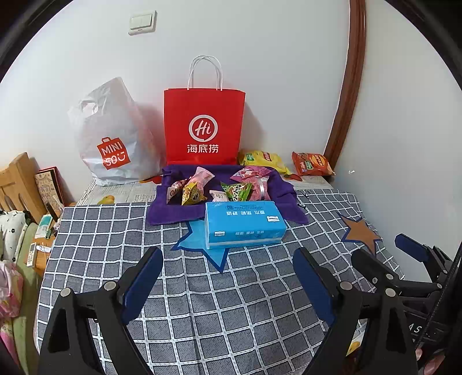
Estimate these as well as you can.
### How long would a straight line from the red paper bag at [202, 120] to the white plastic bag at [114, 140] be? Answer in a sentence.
A string stretched from the red paper bag at [202, 120] to the white plastic bag at [114, 140] would measure 10.1 inches.

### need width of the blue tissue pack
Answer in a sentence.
The width across the blue tissue pack works out to 3.6 inches.

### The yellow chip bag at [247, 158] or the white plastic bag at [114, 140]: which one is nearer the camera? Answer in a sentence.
From the camera's viewpoint, the closer of the yellow chip bag at [247, 158] and the white plastic bag at [114, 140] is the white plastic bag.

